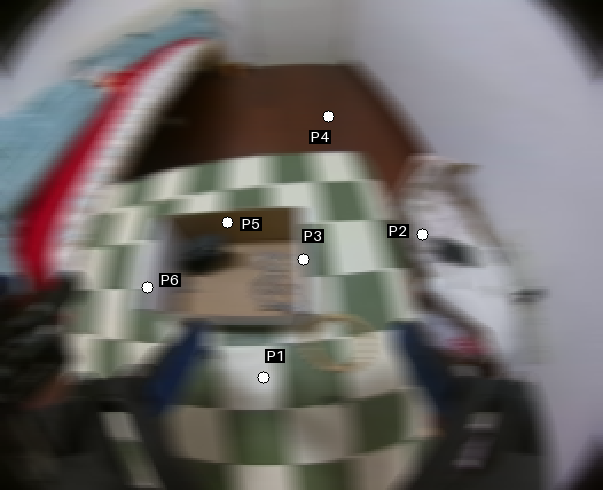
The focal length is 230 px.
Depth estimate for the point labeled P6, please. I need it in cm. 21.5 cm
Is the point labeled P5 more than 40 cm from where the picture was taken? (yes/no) No
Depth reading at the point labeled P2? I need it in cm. 62.1 cm
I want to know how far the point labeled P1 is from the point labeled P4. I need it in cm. 136.7 cm
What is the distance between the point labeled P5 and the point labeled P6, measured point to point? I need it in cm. 12.5 cm
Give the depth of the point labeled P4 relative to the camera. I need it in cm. 119.1 cm
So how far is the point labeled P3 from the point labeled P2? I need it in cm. 53.4 cm
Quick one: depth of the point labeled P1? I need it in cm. 24.6 cm
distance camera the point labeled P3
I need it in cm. 23.2 cm
